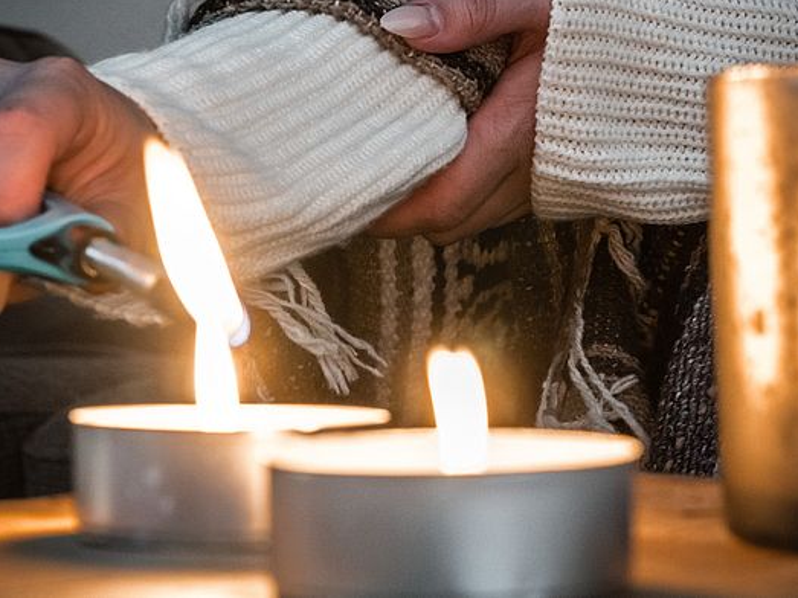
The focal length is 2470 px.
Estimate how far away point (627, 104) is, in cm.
77.0
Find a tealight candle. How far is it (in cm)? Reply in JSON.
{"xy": [200, 437], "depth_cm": 42.7}
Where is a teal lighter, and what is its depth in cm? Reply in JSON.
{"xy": [55, 252], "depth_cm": 46.3}
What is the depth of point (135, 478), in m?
0.428
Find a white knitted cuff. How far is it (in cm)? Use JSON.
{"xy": [669, 69], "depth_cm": 77.2}
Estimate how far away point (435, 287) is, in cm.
83.5
